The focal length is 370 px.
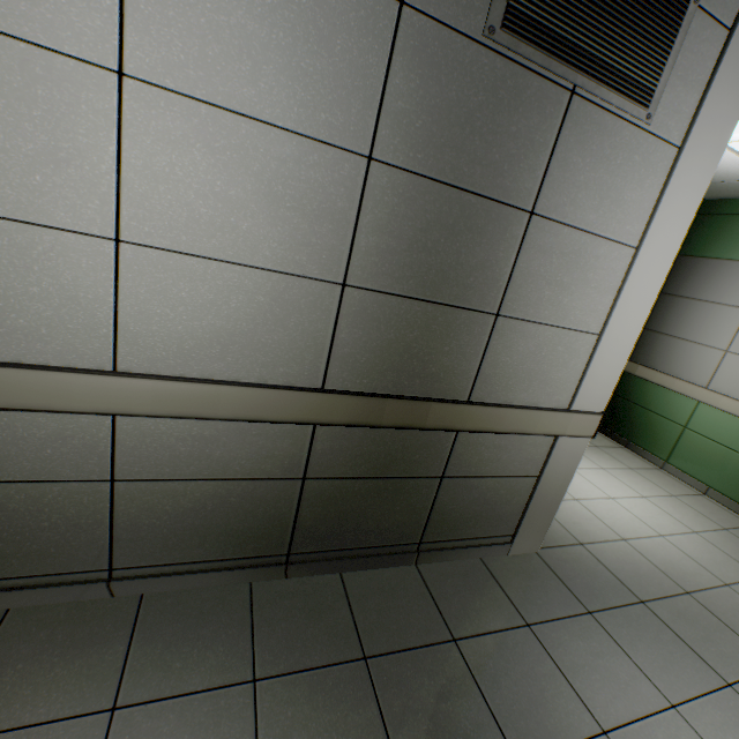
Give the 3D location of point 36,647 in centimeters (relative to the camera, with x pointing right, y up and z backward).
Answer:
(-134, -112, -149)

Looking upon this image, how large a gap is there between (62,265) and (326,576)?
1.93 metres

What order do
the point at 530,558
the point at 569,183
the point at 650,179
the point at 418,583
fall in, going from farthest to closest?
1. the point at 530,558
2. the point at 418,583
3. the point at 650,179
4. the point at 569,183

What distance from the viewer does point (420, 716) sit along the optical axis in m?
1.56

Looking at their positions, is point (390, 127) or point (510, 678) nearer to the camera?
point (390, 127)

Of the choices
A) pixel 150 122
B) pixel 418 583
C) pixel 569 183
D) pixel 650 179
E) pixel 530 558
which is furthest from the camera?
pixel 530 558

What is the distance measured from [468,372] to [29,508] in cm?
202

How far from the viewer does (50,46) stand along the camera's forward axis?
1.05 meters

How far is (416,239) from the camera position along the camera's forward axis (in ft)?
5.22

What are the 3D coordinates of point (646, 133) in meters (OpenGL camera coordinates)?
(1.31, 1.12, -1.75)

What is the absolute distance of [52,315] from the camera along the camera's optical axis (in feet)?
4.20

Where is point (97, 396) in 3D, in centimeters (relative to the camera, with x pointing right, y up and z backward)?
(-101, -10, -138)

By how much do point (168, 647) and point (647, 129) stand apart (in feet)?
10.5

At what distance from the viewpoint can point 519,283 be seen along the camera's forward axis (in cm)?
184

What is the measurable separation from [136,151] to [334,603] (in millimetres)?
2166

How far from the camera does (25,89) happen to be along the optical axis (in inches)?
41.9

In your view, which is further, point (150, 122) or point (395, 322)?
point (395, 322)

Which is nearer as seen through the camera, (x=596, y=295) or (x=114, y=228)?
(x=114, y=228)

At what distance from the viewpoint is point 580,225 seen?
1.83m

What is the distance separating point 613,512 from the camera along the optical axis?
3484mm

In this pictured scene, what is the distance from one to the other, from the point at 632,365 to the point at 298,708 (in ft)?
18.4

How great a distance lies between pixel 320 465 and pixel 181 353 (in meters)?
0.84

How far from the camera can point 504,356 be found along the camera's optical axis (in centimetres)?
197
